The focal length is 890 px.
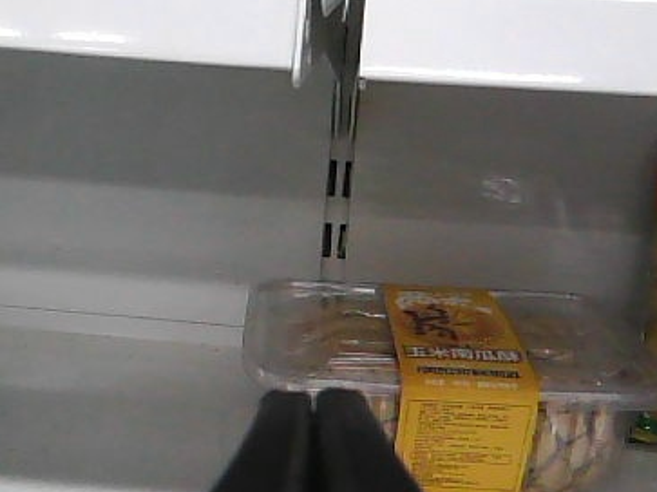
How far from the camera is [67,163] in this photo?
67.4cm

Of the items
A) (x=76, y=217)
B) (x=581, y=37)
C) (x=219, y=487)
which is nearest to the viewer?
(x=219, y=487)

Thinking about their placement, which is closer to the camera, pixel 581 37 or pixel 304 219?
pixel 581 37

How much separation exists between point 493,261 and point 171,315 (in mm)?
253

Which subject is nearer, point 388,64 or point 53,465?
point 388,64

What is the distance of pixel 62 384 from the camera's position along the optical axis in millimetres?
634

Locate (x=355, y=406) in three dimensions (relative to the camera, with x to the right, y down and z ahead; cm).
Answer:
(0.3, 2.0, 11.2)

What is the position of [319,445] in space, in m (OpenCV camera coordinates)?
(-0.001, 0.022, 0.099)

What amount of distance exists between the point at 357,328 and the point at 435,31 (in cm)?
29.8

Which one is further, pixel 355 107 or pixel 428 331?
pixel 355 107

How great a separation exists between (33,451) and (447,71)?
40.5cm

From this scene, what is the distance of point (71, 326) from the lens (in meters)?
0.71

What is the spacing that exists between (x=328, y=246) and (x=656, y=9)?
1.437 ft

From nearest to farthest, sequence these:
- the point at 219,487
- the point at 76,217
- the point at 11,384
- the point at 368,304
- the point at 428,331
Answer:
the point at 219,487, the point at 428,331, the point at 368,304, the point at 11,384, the point at 76,217

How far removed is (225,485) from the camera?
0.09 m

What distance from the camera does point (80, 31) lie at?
11.30 inches

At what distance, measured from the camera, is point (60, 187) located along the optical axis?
0.68 metres

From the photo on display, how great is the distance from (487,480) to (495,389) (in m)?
0.06

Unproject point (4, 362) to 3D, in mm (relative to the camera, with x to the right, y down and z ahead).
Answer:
(-239, 86, 661)

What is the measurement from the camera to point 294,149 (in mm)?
658

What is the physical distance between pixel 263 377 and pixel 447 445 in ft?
0.35

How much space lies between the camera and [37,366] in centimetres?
65.8

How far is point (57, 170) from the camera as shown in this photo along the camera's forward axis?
2.221 feet
